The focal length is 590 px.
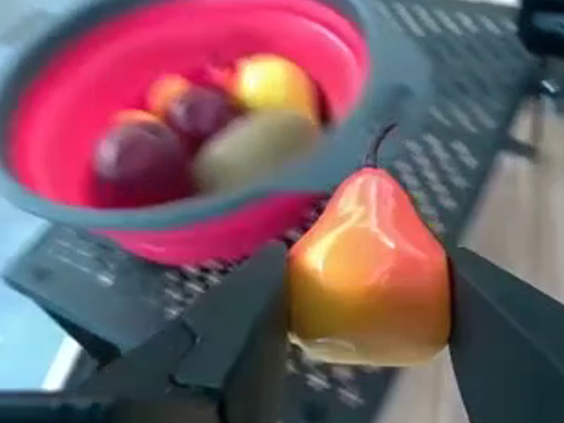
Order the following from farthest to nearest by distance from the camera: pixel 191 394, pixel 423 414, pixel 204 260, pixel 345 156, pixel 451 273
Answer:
pixel 423 414, pixel 204 260, pixel 345 156, pixel 451 273, pixel 191 394

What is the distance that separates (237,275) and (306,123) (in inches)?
8.22

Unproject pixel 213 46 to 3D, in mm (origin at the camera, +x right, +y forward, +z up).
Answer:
(-40, 350, 98)

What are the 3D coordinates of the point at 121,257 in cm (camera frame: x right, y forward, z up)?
(-8.4, 31.9, -2.4)

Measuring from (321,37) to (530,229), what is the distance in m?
0.233

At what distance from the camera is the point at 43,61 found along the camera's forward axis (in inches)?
12.62

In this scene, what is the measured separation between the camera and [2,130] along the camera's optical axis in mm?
285

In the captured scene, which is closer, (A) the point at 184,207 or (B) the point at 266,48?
(A) the point at 184,207

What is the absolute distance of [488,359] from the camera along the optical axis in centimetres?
8.2

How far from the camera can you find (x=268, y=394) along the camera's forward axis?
8.4 centimetres

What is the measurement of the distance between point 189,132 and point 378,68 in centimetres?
11.0

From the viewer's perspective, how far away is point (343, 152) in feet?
0.736

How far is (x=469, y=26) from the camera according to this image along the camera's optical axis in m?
0.384

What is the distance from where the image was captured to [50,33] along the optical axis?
1.065 ft

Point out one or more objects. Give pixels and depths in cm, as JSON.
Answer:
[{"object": "orange-yellow pear-shaped fruit", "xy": [365, 277], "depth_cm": 9.4}]

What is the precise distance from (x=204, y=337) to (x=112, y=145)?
0.204 metres

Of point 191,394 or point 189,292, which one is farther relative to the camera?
point 189,292

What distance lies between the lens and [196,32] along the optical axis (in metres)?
0.348
